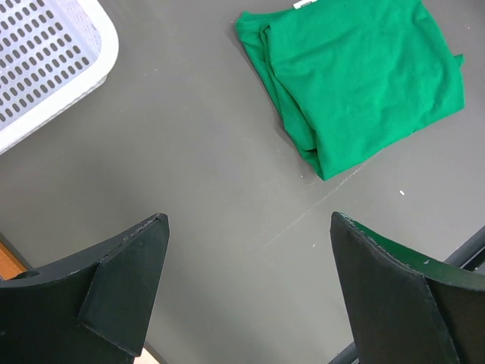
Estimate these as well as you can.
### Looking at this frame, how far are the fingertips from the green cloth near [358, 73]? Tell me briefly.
Around 11.6 inches to the green cloth.

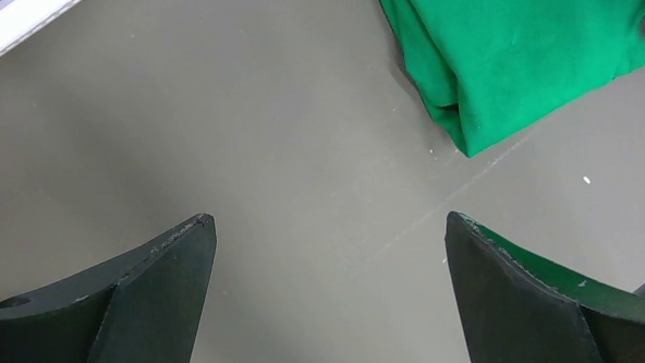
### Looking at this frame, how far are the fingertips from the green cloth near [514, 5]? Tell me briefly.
Around 9.9 inches to the green cloth.

